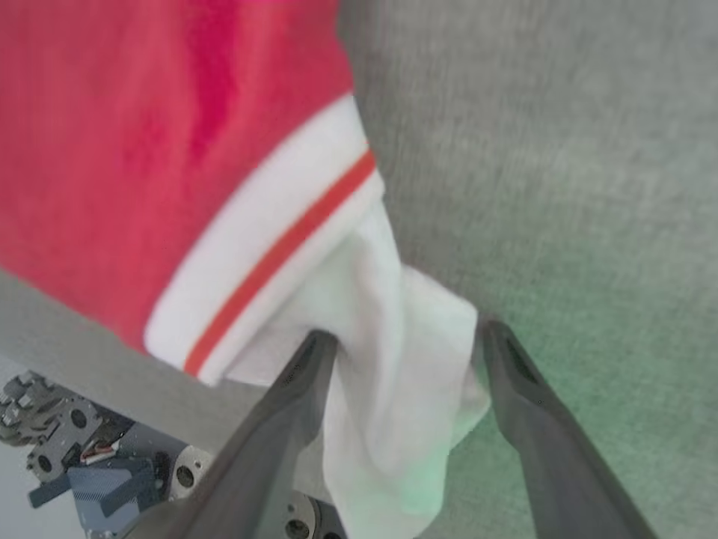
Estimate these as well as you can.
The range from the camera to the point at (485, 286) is 0.111 metres.
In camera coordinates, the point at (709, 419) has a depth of 0.094 metres.
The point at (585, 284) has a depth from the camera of 0.101 metres.
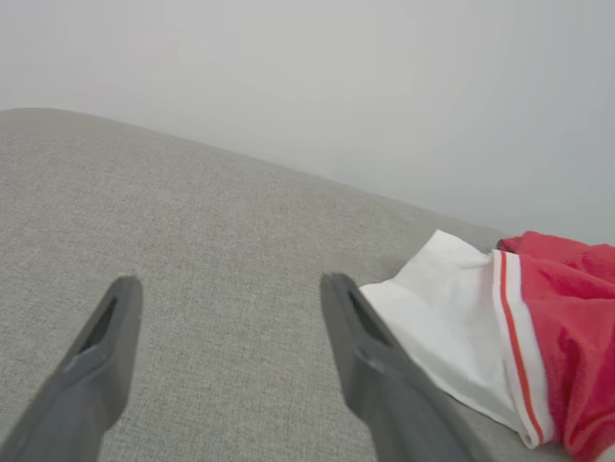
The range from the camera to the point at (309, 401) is 0.241 metres.
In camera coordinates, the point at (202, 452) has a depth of 0.200 metres.
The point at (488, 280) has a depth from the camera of 0.322 metres.
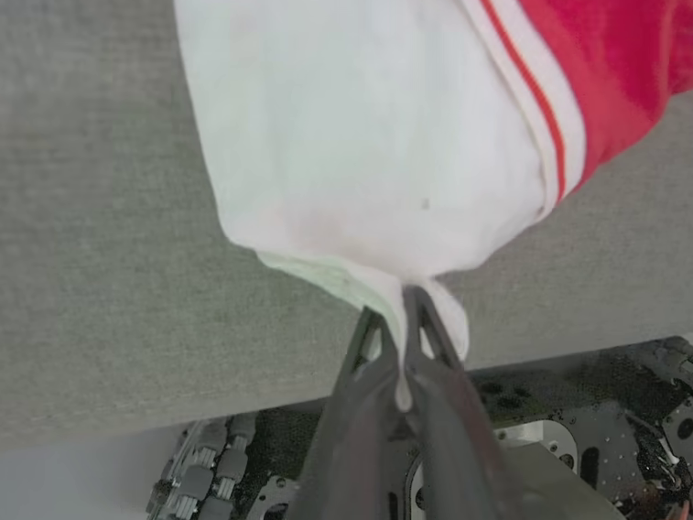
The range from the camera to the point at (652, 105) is 0.118 metres.
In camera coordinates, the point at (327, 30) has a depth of 0.107 metres.
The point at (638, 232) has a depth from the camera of 0.165 metres.
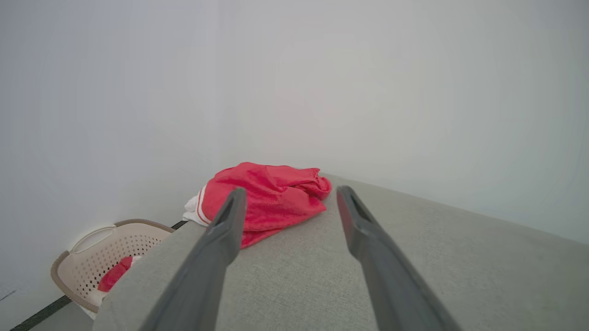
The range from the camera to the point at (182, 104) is 0.777 metres.
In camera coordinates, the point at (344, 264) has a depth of 0.306 metres.
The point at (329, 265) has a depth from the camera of 0.304 metres.
